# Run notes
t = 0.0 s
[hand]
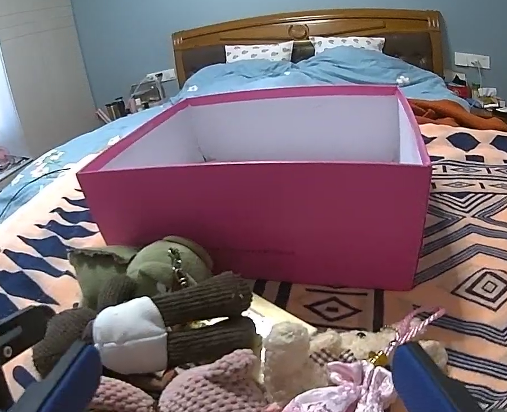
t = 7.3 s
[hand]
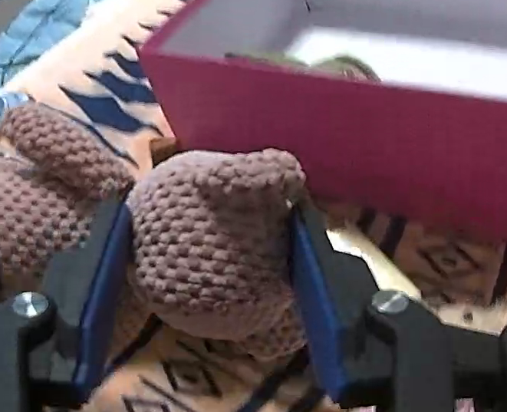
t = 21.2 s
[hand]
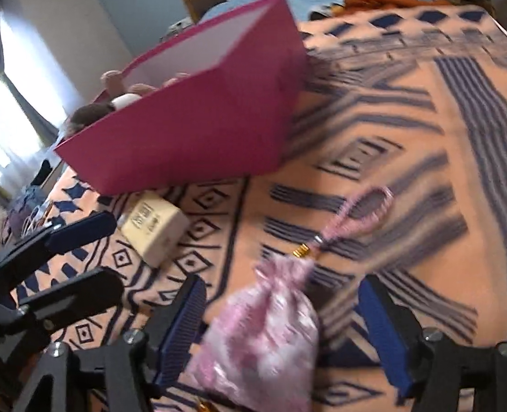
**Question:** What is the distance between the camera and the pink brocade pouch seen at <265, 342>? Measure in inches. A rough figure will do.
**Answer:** 5 inches

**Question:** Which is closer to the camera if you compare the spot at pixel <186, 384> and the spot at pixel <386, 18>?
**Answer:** the spot at pixel <186, 384>

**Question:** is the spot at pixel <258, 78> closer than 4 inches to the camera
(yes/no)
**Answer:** no

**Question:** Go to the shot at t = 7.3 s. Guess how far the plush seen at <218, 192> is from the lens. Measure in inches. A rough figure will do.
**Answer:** 4 inches

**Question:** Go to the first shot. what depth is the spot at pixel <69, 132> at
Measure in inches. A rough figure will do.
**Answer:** 97 inches

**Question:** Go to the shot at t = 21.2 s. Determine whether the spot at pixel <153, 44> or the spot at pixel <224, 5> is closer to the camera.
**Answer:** the spot at pixel <224, 5>

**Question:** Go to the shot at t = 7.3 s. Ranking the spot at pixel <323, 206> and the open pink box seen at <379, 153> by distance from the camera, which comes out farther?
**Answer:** the spot at pixel <323, 206>

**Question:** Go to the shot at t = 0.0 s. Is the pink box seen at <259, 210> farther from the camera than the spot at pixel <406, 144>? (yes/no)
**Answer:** no

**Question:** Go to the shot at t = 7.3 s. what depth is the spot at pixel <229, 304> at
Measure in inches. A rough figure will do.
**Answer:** 4 inches

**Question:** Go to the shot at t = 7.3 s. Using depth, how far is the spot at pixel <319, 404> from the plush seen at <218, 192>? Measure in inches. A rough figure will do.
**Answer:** 7 inches

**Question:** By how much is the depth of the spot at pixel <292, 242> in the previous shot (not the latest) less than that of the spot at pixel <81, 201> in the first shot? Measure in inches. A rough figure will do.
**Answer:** 15 inches

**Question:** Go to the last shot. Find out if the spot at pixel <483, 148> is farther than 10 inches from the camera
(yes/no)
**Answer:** no

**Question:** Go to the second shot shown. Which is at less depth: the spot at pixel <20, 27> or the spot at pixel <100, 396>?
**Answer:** the spot at pixel <100, 396>

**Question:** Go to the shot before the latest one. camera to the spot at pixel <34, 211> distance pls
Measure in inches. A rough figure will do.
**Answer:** 5 inches

